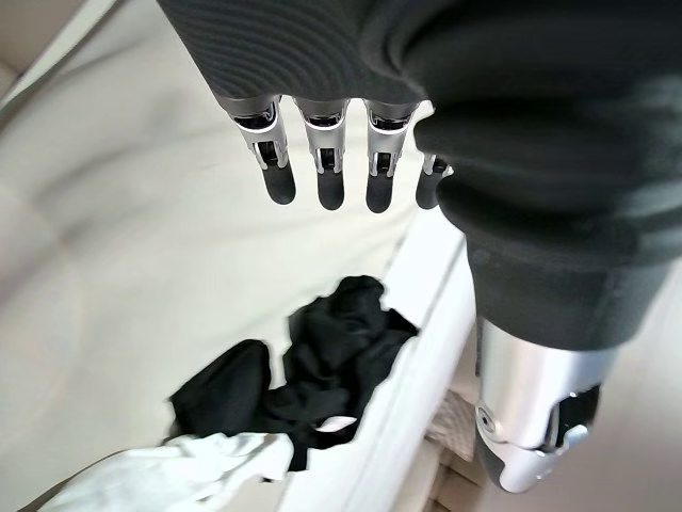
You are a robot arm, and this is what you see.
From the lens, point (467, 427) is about 1.734 m away.
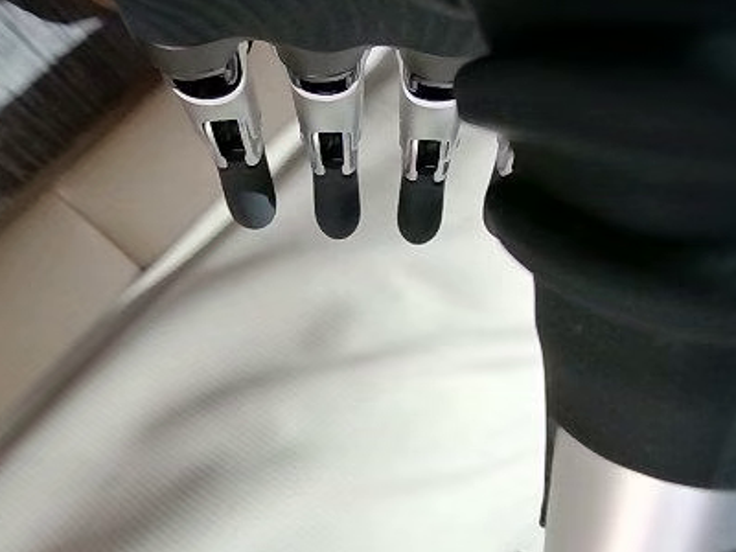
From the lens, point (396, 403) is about 0.387 m away.
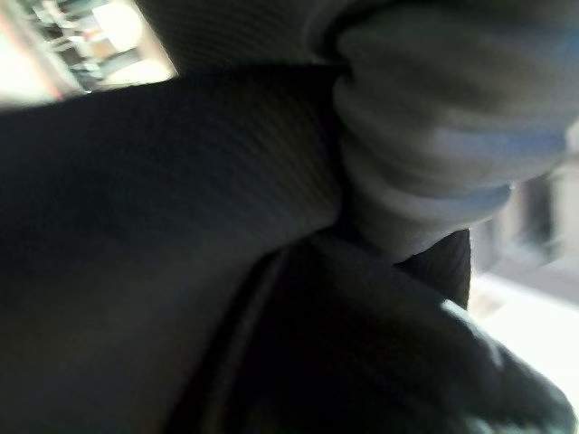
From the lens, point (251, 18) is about 0.082 m away.
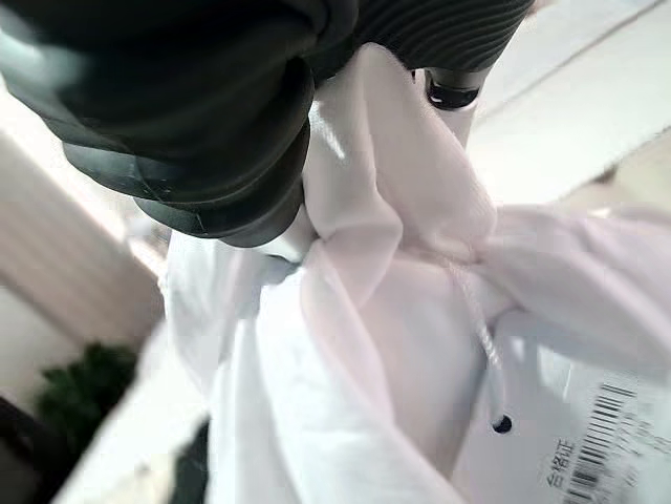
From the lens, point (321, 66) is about 0.069 m away.
